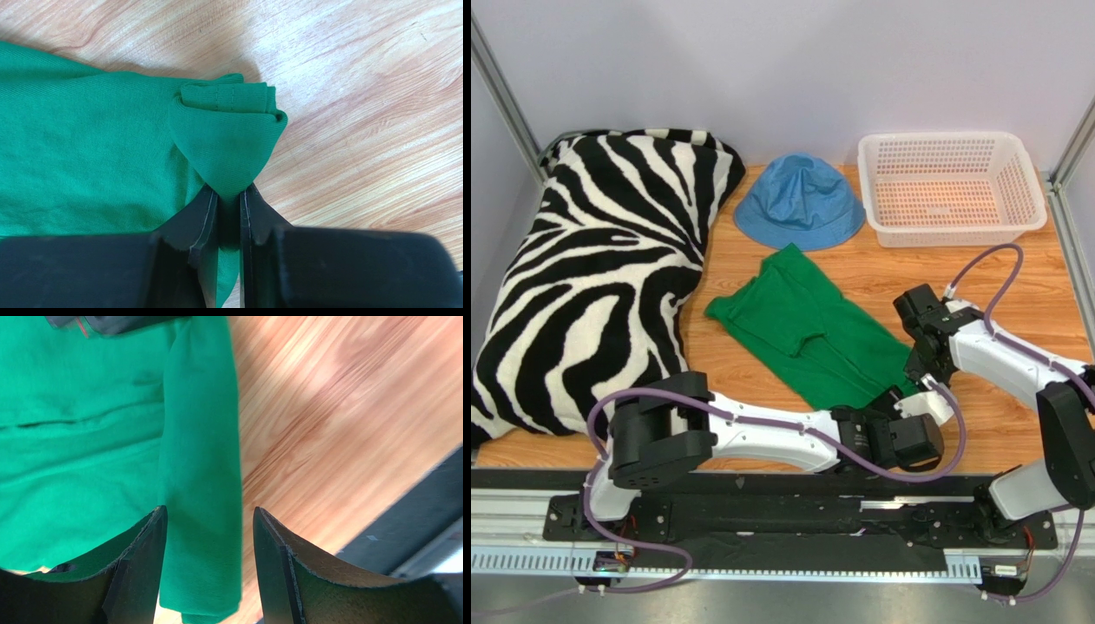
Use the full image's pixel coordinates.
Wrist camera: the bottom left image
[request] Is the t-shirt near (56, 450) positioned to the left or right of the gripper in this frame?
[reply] left
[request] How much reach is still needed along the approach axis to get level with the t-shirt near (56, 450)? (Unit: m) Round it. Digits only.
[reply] 0.06
